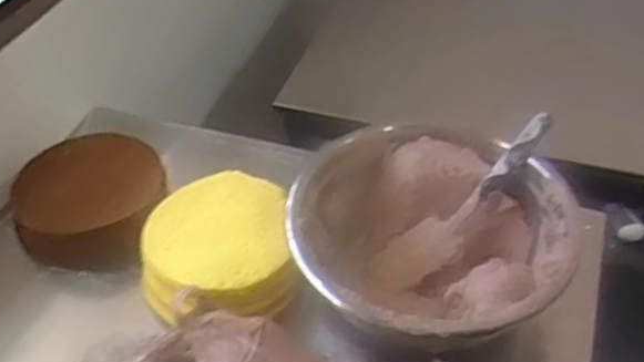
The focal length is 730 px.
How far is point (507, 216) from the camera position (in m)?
0.777

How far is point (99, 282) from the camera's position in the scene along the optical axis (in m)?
0.795

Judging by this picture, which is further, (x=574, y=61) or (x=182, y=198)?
(x=574, y=61)

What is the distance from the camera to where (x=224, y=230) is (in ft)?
2.472

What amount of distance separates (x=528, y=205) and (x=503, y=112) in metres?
0.727

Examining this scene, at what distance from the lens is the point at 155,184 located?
83.4 cm

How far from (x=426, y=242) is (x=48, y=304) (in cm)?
40.8

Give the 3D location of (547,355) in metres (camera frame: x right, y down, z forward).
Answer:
(0.220, 0.172, 0.710)

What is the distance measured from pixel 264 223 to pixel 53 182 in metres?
0.237

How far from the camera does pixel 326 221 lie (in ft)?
2.506

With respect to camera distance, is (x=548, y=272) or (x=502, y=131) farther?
(x=502, y=131)

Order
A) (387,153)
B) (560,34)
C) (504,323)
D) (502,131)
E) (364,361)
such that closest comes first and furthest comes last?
1. (504,323)
2. (364,361)
3. (387,153)
4. (560,34)
5. (502,131)

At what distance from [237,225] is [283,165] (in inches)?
7.77

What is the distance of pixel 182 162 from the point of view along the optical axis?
976mm

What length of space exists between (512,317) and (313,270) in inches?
6.93

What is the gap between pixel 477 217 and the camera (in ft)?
2.506

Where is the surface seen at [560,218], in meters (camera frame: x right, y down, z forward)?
(0.232, 0.037, 0.707)

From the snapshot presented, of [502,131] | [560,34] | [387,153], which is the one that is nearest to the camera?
[387,153]

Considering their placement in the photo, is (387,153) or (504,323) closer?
(504,323)

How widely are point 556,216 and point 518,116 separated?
2.624 ft

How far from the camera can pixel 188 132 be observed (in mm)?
962

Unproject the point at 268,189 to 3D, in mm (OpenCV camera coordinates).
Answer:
(-59, 10, 799)

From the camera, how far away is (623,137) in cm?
154.2
